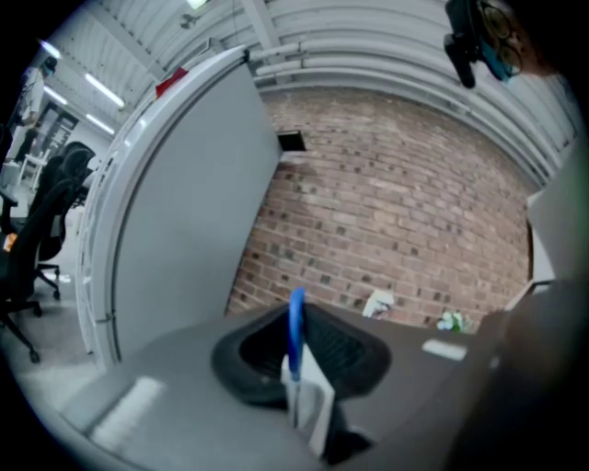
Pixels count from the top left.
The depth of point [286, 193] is 28.1 in.
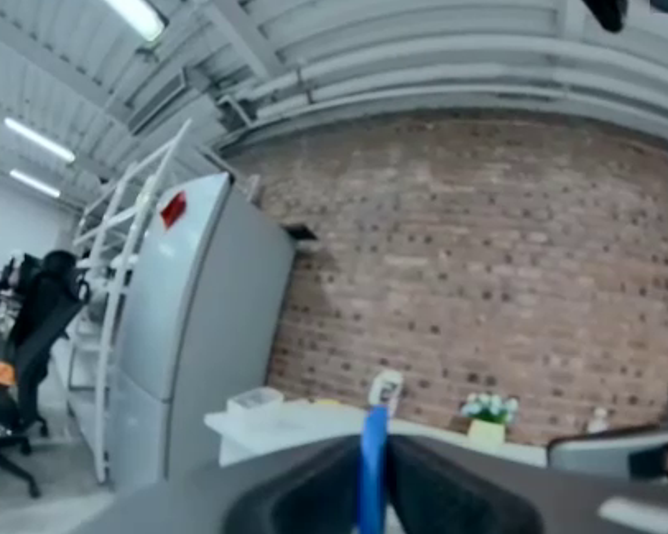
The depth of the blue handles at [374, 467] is 3.2 in.
